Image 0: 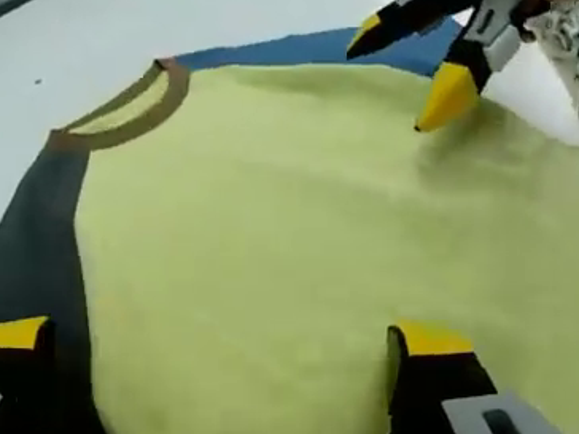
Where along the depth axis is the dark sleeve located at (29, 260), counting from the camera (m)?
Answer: About 0.144 meters
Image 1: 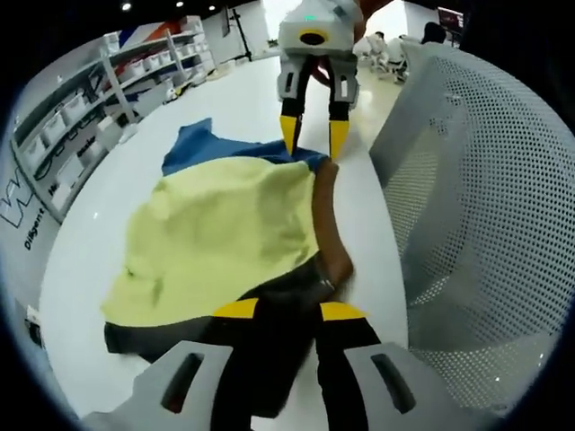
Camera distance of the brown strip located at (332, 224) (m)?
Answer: About 0.163 meters
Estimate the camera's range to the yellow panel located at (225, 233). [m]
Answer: About 0.158 meters
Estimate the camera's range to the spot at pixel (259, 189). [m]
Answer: About 0.160 meters
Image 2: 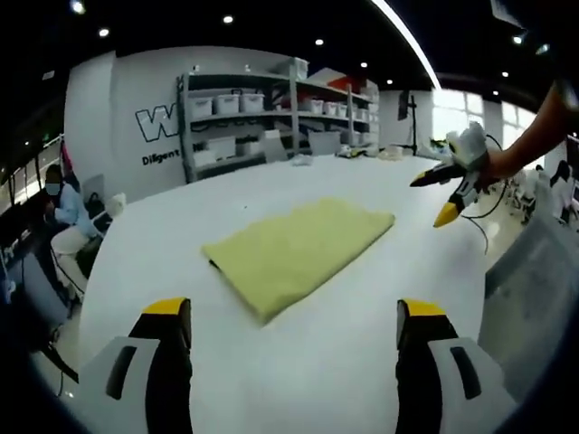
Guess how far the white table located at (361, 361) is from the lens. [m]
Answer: About 0.142 meters
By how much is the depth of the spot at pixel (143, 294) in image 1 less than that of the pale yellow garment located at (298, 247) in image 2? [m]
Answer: 0.193 meters
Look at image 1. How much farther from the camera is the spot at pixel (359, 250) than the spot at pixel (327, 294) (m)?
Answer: About 0.027 meters
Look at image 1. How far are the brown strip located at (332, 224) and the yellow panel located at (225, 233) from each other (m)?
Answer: About 0.094 meters
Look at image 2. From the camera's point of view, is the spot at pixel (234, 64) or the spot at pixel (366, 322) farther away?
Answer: The spot at pixel (234, 64)
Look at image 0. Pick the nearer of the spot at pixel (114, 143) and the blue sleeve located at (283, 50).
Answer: The spot at pixel (114, 143)
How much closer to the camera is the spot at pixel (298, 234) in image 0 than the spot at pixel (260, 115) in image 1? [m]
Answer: 0.164 meters
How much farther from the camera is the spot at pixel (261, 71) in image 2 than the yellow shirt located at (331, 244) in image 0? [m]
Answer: 2.374 meters
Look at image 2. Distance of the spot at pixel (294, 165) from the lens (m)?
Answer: About 1.133 meters
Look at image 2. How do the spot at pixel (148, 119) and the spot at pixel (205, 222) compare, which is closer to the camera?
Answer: The spot at pixel (205, 222)
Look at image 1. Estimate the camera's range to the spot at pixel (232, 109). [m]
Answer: About 0.406 meters
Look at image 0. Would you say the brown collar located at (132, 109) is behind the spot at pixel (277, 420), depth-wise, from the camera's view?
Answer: Yes
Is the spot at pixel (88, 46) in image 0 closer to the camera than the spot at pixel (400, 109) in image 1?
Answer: No
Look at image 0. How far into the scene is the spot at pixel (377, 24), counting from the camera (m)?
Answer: About 0.257 meters
